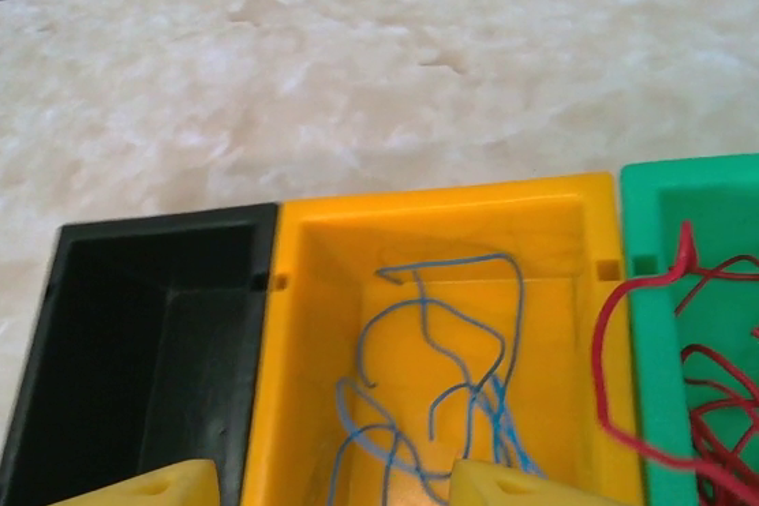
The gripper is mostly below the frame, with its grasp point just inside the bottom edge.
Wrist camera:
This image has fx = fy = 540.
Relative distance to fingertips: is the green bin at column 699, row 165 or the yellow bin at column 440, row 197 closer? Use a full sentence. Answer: Between the yellow bin at column 440, row 197 and the green bin at column 699, row 165, the end-of-arm tool is nearest to the yellow bin.
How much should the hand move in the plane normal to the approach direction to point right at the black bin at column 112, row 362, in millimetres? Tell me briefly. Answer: Go 112mm to the left and 83mm down.
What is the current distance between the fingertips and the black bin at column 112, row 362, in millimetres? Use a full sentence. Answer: From the fingertips, the distance to the black bin at column 112, row 362 comes to 214mm.
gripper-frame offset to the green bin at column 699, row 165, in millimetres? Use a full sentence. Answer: It's 113mm to the right, 34mm up and 93mm forward in the gripper's frame.
